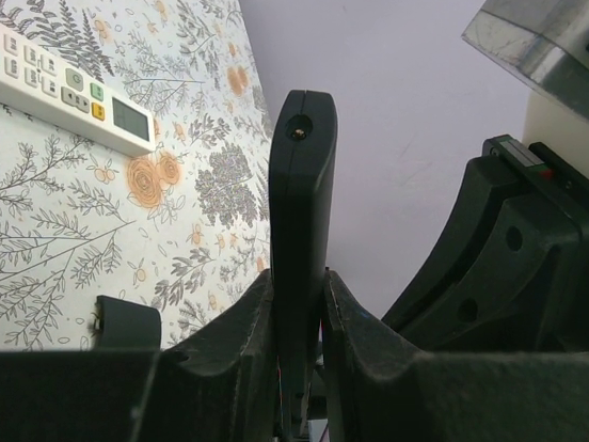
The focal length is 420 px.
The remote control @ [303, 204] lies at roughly 7.9 centimetres from the camera.
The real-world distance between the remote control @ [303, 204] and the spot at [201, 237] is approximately 33.5 centimetres.
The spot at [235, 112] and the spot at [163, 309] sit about 30.7 centimetres from each other.
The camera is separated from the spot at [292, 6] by 68.8 centimetres.
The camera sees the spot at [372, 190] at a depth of 71.5 centimetres.
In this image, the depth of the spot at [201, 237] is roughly 40.1 centimetres.
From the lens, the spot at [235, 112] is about 54.9 centimetres away.
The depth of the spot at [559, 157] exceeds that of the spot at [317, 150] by 5.9 centimetres.
